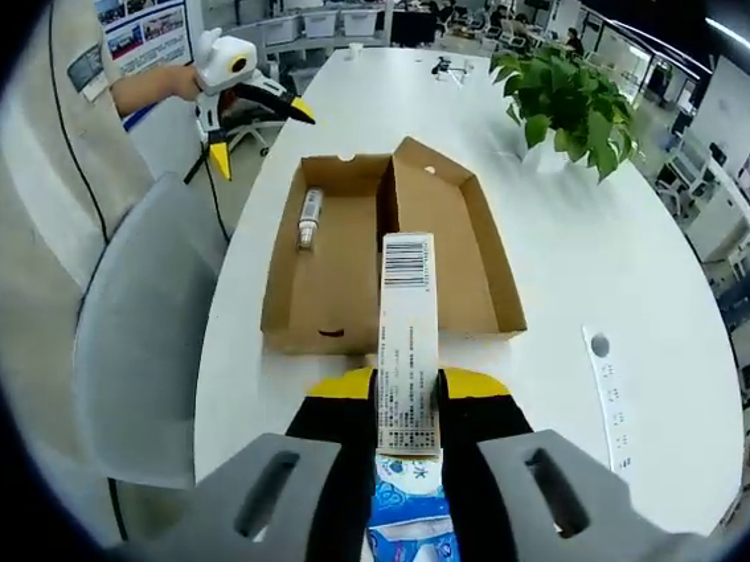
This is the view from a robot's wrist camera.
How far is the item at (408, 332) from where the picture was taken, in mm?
125

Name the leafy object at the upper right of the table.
A potted green plant.

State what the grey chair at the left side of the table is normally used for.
It is normally used for sitting on.

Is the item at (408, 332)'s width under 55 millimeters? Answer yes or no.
Yes.

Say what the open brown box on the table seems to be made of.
It seems to be made of cardboard.

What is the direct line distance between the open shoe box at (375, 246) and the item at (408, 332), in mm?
310

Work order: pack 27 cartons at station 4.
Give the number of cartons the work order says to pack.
27 cartons

